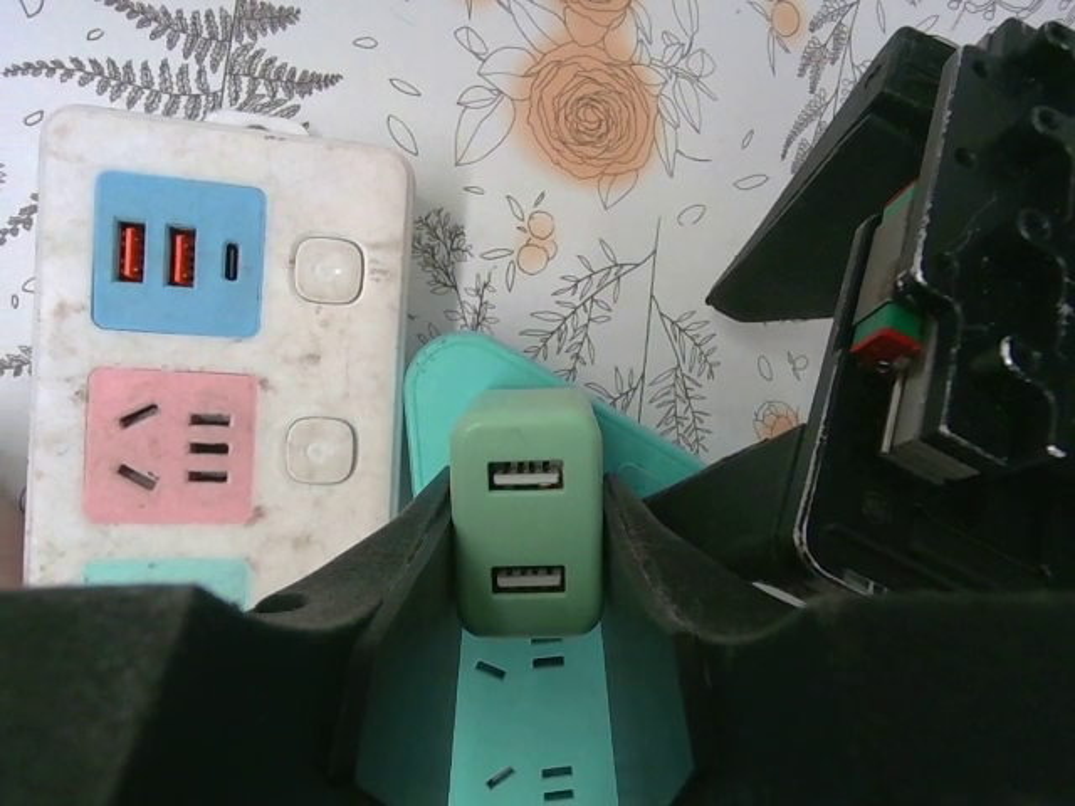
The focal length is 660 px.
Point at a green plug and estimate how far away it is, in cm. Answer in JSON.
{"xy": [524, 529], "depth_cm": 11.5}
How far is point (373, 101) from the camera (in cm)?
18.3
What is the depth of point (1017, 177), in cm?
9.2
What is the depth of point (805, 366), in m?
0.22
